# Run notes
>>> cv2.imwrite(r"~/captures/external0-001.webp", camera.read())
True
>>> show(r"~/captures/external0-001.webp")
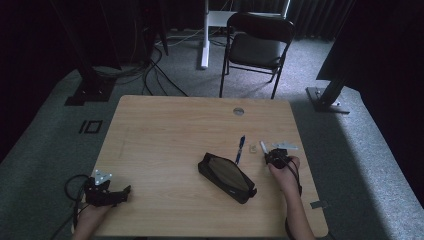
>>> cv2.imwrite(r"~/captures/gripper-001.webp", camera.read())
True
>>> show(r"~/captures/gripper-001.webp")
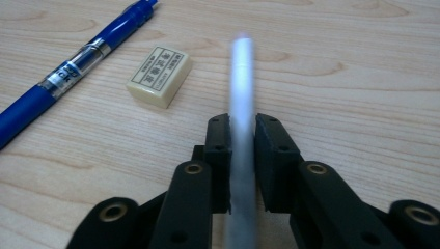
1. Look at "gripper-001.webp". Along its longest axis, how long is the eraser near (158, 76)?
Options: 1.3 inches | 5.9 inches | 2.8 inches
1.3 inches
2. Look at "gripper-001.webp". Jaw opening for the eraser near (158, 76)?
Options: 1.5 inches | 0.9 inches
0.9 inches
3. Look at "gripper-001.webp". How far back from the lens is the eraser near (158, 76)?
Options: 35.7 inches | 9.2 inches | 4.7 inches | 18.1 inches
4.7 inches
